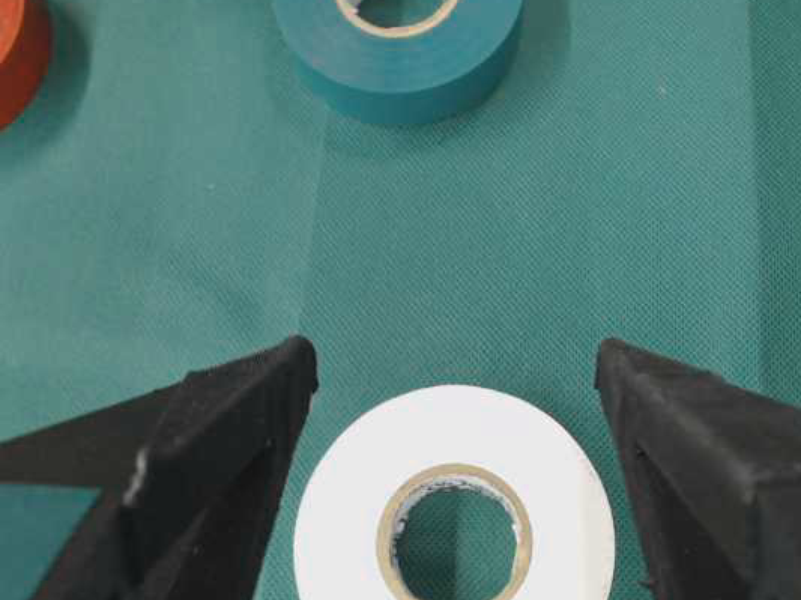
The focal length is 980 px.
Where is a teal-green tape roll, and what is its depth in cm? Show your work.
Position in the image: (426, 71)
Edges: (286, 39), (516, 39)
Size in the image = 516 − 286 = 230 px
Actual size ≈ 6.4 cm
Distance from the camera = focal length × actual size ÷ size in the image = 980 × 6.4 ÷ 230 = 27.3 cm
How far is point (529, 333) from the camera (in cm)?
26.2
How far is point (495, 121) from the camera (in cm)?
28.3
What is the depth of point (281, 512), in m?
0.25
